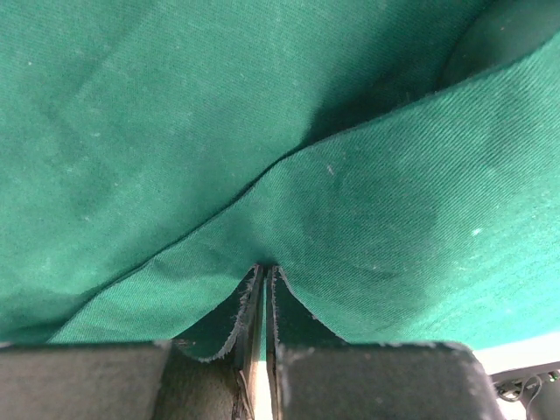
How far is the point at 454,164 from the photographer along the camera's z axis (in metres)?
0.089

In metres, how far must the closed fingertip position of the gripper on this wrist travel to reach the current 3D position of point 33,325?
0.109

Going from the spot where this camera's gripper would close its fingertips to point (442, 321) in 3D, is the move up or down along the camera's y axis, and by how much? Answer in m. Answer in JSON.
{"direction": "down", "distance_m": 0.021}

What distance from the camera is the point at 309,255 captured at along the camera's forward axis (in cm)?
12.8

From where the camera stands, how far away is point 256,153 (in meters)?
0.114

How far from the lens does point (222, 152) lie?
0.363 feet

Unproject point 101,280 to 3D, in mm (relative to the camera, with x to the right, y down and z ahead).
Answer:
(-76, 28, 140)

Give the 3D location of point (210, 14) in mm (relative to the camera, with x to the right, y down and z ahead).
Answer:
(-19, -49, 83)

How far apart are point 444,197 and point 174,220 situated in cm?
9.2

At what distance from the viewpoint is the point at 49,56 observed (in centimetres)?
8.2

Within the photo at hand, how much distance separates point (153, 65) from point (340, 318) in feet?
0.371

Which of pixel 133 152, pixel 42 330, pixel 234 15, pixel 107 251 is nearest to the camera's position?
pixel 234 15

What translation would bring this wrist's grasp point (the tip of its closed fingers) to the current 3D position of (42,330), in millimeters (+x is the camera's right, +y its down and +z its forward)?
(-104, 30, 7)

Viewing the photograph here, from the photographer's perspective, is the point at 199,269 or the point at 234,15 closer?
the point at 234,15

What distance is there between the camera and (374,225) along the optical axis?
0.108 m

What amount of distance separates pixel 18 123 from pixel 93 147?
18 mm

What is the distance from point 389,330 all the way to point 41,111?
0.140 metres

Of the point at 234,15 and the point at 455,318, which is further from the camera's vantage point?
the point at 455,318

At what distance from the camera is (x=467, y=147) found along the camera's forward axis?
86 mm

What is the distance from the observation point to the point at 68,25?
0.079m

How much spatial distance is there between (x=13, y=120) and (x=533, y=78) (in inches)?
5.12

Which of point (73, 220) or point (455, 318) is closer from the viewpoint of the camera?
point (73, 220)

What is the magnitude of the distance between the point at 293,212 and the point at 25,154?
8.3 centimetres

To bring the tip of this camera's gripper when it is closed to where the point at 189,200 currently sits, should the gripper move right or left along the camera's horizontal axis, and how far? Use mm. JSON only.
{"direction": "left", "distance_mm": 26}

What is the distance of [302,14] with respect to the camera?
0.087 m

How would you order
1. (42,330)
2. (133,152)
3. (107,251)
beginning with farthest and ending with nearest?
(42,330)
(107,251)
(133,152)

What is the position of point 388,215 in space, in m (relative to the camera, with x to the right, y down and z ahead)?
(0.031, 0.001, 0.103)
